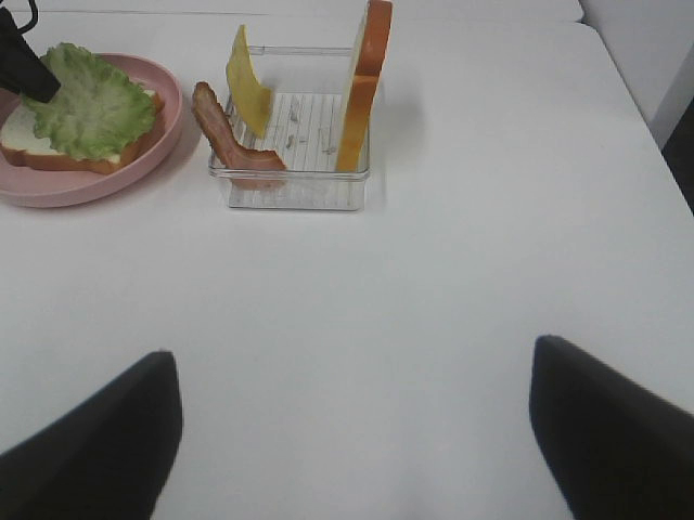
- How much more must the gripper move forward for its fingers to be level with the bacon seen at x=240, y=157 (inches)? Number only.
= 14.0
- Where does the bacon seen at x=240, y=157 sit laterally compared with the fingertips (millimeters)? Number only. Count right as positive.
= -83
